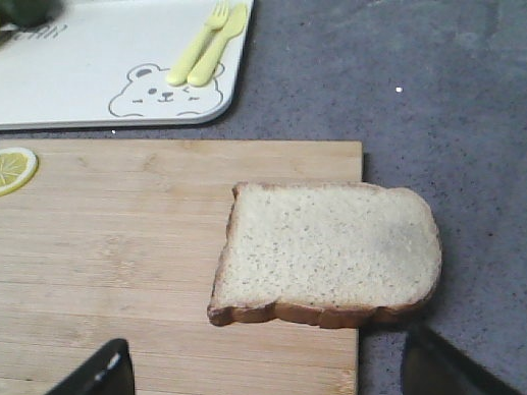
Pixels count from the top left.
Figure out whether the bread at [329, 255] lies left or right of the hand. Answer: Should be right.
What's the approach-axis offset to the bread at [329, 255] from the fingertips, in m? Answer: That'd be 0.191 m.
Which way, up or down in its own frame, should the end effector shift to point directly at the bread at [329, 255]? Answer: Go down.
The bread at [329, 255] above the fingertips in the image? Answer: Yes.
